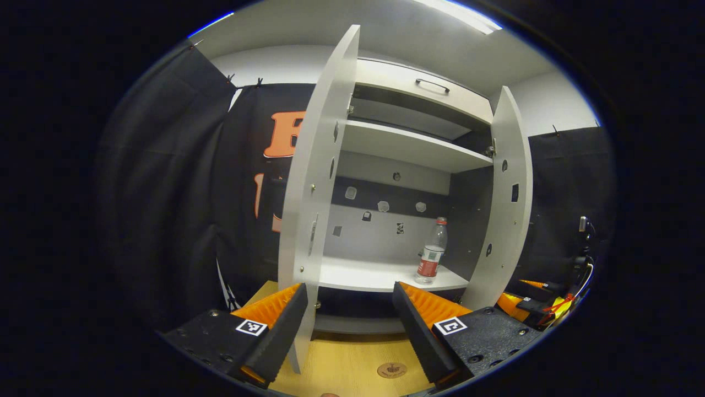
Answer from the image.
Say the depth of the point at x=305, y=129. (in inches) roughly 5.2 in
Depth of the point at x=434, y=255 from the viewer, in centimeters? roughly 41.5 cm
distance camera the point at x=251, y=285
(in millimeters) roughly 778 mm
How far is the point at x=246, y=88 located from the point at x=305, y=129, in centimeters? roughly 113.7 cm
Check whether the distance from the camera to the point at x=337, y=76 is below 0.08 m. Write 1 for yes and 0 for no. 0
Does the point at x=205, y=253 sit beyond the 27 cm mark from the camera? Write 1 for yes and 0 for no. 1
